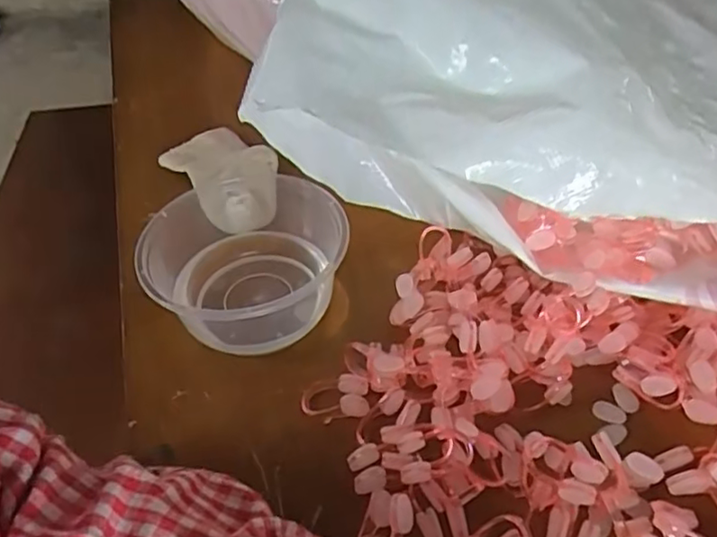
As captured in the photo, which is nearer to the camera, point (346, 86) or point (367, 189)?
point (346, 86)

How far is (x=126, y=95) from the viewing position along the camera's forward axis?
59.3cm

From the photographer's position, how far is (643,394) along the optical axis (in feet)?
1.087

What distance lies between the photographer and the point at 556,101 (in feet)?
1.040

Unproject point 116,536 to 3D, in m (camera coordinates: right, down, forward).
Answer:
(-0.092, 0.102, 0.235)

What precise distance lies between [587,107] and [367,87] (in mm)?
114

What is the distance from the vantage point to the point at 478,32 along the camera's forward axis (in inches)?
12.60

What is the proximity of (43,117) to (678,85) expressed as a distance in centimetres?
91.8

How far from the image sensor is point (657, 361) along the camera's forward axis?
1.088 feet

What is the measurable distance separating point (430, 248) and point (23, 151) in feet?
2.469

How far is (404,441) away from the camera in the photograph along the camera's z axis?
0.992ft

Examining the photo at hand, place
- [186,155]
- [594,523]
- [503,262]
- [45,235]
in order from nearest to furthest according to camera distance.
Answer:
[594,523]
[503,262]
[186,155]
[45,235]

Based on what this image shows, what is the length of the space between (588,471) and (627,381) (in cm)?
7.8

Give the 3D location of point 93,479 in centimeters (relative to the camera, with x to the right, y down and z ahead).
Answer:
(-10.9, 8.6, 25.3)

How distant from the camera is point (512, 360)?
33.8 centimetres

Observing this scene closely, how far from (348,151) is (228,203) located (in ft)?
0.347

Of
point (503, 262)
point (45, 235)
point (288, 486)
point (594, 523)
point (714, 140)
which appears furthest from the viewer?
point (45, 235)

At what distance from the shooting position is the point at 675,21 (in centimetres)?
39.9

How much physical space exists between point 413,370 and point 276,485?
0.092m

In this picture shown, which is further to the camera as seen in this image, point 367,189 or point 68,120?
point 68,120

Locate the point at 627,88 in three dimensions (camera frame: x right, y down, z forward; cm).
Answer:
(14.1, -9.4, 32.3)

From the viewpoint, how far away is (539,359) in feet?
1.112

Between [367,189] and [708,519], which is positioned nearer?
[708,519]
